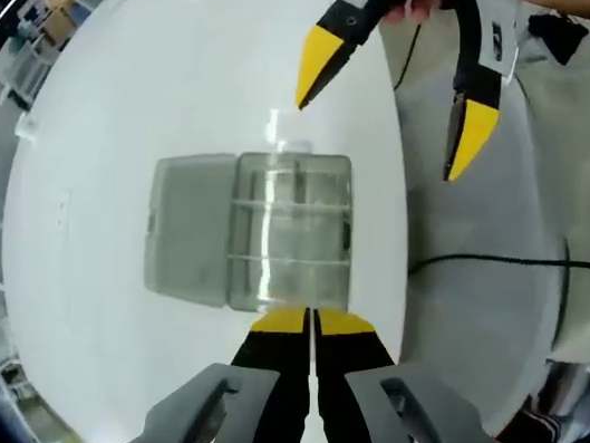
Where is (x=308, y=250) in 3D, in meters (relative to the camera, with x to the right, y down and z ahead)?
(0.015, 0.033, 0.268)

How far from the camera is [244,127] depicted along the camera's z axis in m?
0.29

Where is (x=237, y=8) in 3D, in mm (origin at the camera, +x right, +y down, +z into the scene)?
(-130, -437, 331)

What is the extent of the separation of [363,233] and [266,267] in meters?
0.12

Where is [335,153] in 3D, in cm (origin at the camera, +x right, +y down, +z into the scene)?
(4.9, -8.4, 28.1)

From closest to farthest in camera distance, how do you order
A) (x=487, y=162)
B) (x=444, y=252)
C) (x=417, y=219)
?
(x=487, y=162), (x=444, y=252), (x=417, y=219)

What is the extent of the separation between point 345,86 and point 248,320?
336 millimetres

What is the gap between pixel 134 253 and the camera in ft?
0.91

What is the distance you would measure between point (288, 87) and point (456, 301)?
1.171 ft

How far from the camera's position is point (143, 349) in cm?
25.8

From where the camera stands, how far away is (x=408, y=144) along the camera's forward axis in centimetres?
29.2

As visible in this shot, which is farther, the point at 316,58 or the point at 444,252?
the point at 444,252

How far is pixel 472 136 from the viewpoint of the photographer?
0.09 m

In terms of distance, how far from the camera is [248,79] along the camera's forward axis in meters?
0.30

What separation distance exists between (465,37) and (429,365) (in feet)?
1.06

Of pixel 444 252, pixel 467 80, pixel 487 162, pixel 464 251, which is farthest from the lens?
pixel 444 252

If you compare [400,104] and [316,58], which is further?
[400,104]

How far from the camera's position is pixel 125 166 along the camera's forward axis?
29.3 centimetres

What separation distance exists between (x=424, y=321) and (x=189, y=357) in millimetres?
309

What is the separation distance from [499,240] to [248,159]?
286mm

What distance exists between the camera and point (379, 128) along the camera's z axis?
284 millimetres

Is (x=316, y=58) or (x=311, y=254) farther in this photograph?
(x=311, y=254)

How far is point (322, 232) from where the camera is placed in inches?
10.61
